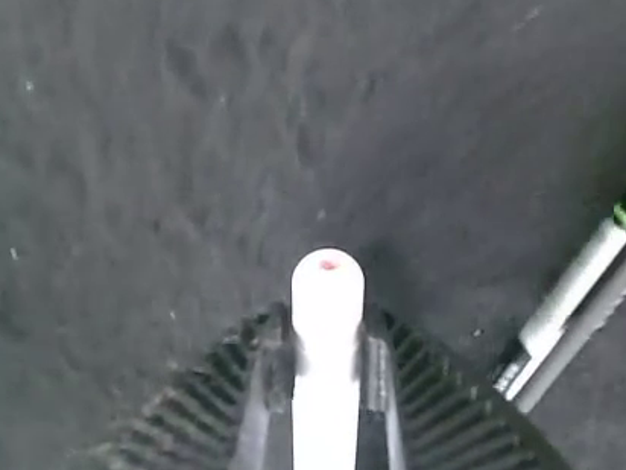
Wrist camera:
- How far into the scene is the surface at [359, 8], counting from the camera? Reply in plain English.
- The distance from the camera to the surface at [359, 8] comes out to 104 millimetres.
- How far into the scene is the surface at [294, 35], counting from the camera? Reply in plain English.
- The distance from the camera to the surface at [294, 35] comes out to 107 millimetres.
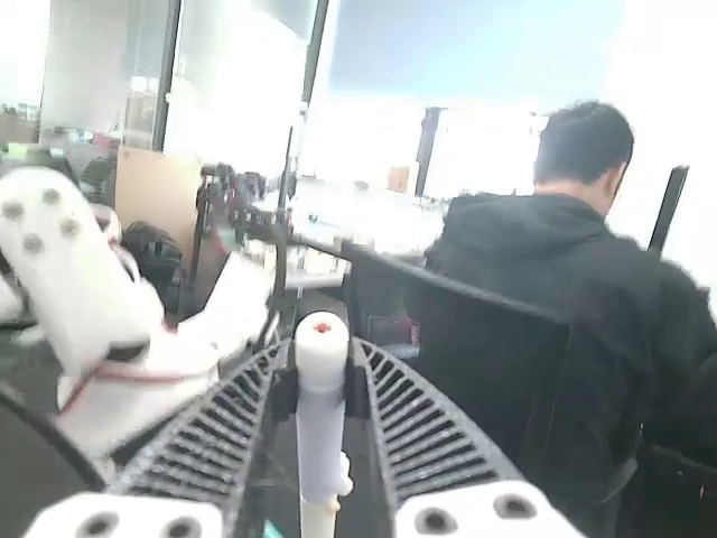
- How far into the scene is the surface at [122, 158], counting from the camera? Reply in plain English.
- The distance from the camera to the surface at [122, 158] comes out to 2441 millimetres.
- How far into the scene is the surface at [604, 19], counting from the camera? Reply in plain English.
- The distance from the camera to the surface at [604, 19] comes out to 2297 millimetres.
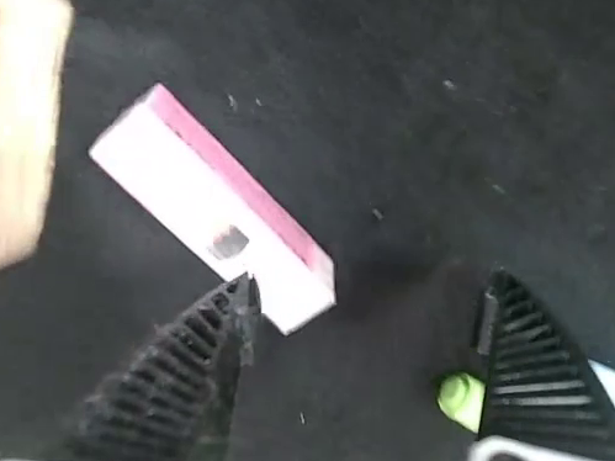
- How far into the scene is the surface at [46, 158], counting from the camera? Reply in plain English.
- The distance from the camera to the surface at [46, 158] comes out to 130 millimetres.
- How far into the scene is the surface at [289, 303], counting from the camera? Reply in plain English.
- The distance from the camera to the surface at [289, 303] comes out to 142 millimetres.
